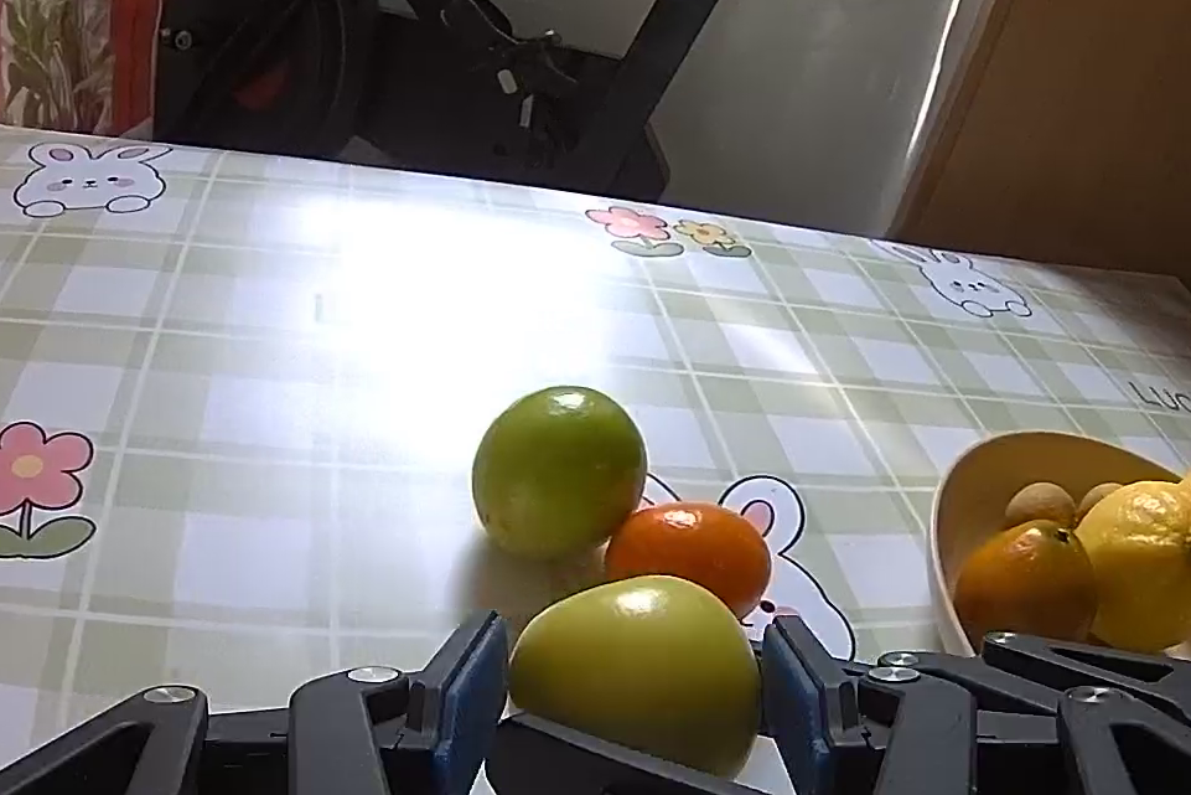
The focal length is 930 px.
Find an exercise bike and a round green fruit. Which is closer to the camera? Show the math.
Exercise bike: pixel (672, 16), depth: about 95.4 cm
Round green fruit: pixel (559, 490), depth: about 23.5 cm
Compare the depths: 23.5 < 95.4
Closer to the camera: round green fruit
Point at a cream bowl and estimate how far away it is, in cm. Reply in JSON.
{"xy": [1021, 453], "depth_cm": 32.3}
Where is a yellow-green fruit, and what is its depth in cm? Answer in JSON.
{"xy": [637, 664], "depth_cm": 14.2}
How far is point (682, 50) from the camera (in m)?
0.974
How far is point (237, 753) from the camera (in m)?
0.090
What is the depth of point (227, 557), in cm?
22.6
